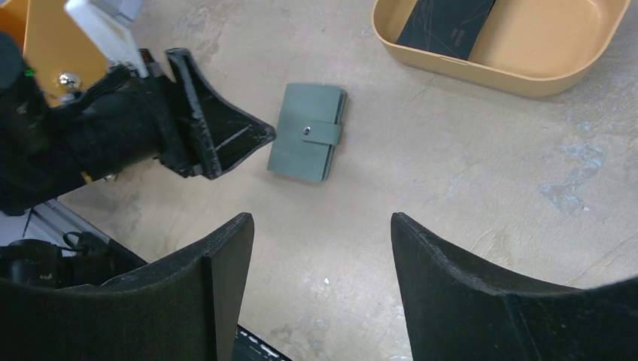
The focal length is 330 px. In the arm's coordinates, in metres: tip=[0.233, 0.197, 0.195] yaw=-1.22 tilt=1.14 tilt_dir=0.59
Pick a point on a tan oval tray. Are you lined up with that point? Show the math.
Tan oval tray: at (543, 40)
Going straight down, the gripper lands at: (413, 232)
Gap right in the picture ≈ 0.121 m
Gap up in the picture ≈ 0.159 m
Picture right, in the arm's axes = (cos(yaw), sin(yaw)) = (cos(-1.22), sin(-1.22)) = (0.344, -0.939)
Picture up, in the arm's axes = (-sin(yaw), cos(yaw)) = (0.939, 0.344)
Move = gap right * picture right + gap up * picture up = 0.121 * (0.344, -0.939) + 0.159 * (0.939, 0.344) = (0.191, -0.059) m
Goal = tip + move = (0.233, 0.197) + (0.191, -0.059) = (0.424, 0.138) m
Distance to move = sqrt(0.191^2 + (-0.059)^2) = 0.200 m
Lined up (within 0.02 m)? 0.200 >= 0.02, so no
